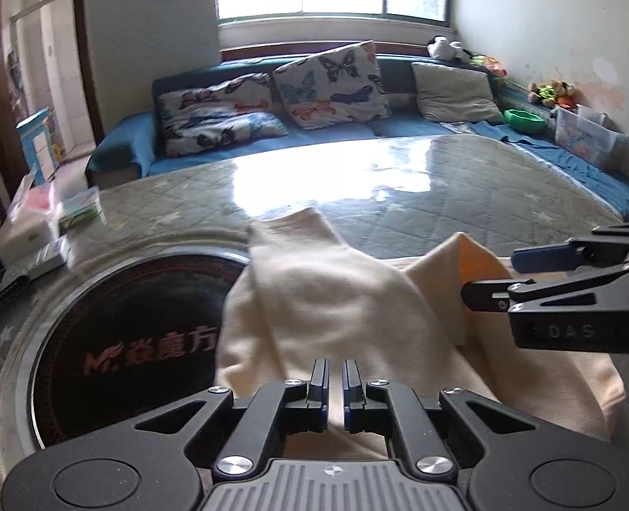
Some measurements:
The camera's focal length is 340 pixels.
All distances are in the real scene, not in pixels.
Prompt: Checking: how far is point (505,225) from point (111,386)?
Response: Just about 404 millimetres.

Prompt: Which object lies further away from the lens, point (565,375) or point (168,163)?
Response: The farther one is point (168,163).

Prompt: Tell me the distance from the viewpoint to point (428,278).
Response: It's 215 millimetres away.

